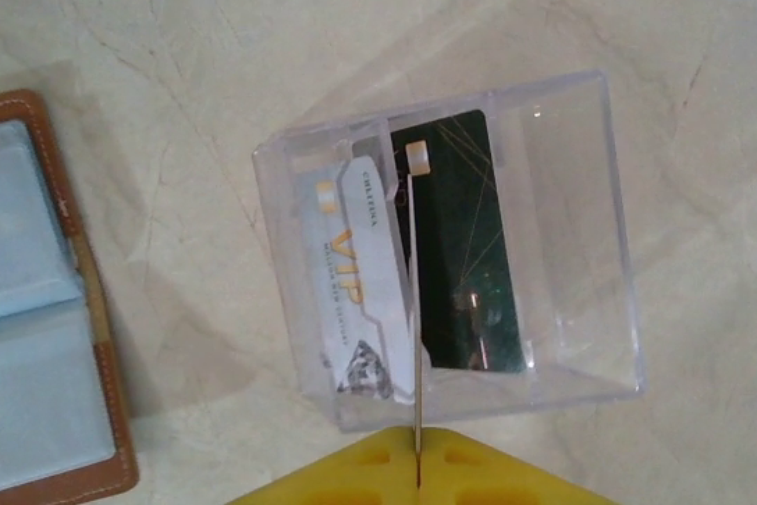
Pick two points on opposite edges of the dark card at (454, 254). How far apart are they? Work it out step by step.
Actual span ≈ 8.3 cm
Edge pixels: (434, 121), (473, 369)
Span in the image = √((473 − 434)² + (369 − 121)²) = 251 px
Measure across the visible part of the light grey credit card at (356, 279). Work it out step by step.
Actual span ≈ 8.4 cm
Edge pixels: (338, 163), (376, 398)
Span in the image = √((376 − 338)² + (398 − 163)²) = 238 px
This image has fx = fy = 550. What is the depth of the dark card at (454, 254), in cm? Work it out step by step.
Depth = focal length × actual span / span in the image = 550 × 8.3 / 251 = 18.2 cm
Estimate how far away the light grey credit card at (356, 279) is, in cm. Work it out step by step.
Depth = focal length × actual span / span in the image = 550 × 8.4 / 238 = 19.4 cm
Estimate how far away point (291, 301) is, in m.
0.224
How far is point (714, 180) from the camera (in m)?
0.232
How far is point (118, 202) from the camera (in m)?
0.215
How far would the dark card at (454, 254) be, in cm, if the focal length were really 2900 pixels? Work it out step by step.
Depth = focal length × actual span / span in the image = 2900 × 8.3 / 251 = 95.9 cm
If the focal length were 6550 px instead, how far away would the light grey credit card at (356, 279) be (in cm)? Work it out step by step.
Depth = focal length × actual span / span in the image = 6550 × 8.4 / 238 = 231.2 cm
